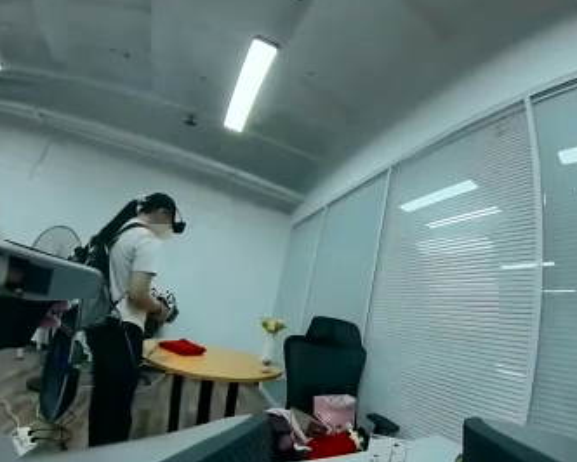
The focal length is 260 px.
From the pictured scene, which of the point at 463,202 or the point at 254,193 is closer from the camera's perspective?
the point at 463,202

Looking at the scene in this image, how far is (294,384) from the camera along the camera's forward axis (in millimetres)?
1295

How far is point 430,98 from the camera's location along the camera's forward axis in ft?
5.623

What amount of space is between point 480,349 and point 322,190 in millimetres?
2558

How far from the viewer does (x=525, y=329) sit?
0.635m

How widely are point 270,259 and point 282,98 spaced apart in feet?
6.712

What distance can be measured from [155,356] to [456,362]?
155.6cm

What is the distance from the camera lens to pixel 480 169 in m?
1.105

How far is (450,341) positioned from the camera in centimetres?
92.2

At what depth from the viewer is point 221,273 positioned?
3479 mm

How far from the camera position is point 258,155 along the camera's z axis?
4072 millimetres

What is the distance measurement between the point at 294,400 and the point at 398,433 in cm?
59.3

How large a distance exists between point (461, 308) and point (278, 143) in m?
2.726

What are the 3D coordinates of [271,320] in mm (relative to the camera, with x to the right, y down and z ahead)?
(-134, 614, 1805)

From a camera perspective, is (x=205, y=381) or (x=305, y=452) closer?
(x=305, y=452)

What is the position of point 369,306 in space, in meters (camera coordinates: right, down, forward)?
(0.507, 0.480, 1.584)

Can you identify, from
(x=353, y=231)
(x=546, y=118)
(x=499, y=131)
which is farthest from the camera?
(x=353, y=231)

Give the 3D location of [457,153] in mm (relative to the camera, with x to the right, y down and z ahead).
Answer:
(917, -488, 1299)

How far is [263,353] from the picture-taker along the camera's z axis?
68.12 inches

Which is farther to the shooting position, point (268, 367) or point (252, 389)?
point (252, 389)

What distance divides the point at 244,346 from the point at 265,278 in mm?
935

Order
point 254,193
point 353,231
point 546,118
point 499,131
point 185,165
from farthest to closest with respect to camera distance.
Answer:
1. point 254,193
2. point 185,165
3. point 353,231
4. point 499,131
5. point 546,118

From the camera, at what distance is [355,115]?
2.980 m
